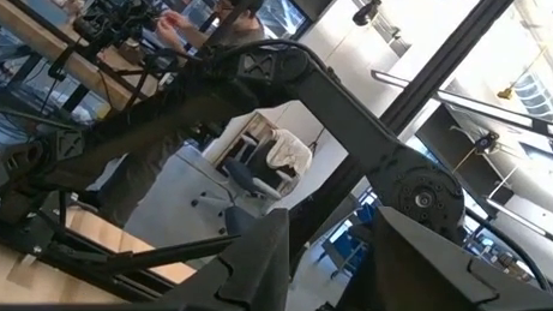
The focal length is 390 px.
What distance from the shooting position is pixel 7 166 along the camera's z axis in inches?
20.43

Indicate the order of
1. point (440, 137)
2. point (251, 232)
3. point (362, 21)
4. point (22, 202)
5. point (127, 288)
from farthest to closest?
1. point (440, 137)
2. point (362, 21)
3. point (127, 288)
4. point (22, 202)
5. point (251, 232)

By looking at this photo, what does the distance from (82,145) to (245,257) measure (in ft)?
1.585

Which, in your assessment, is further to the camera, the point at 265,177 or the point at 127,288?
the point at 265,177

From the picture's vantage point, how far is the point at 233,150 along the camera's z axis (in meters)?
4.127

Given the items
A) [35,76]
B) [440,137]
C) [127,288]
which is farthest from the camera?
[440,137]

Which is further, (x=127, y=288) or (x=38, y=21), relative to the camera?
(x=38, y=21)

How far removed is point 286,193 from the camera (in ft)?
11.872

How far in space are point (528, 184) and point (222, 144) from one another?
11.940 feet

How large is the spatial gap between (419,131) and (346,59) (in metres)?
1.355

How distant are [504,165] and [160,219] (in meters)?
4.161

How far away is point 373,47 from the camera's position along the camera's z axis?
15.001 ft

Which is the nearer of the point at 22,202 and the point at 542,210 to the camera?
the point at 22,202

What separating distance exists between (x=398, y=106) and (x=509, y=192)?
16.960 ft

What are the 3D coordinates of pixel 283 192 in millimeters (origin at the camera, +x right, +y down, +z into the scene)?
(71, 344, 3609)

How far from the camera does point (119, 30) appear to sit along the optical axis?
1.822 meters

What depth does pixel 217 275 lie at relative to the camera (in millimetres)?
67

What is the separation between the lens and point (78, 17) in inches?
71.46

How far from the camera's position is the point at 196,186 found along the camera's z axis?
3.980 meters

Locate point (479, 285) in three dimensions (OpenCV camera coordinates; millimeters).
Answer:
(33, 21, 61)

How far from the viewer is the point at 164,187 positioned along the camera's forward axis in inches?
137.15

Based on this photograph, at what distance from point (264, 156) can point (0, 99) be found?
208.3 centimetres

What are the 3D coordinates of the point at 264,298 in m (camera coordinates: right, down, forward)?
(-0.002, 0.025, 0.067)
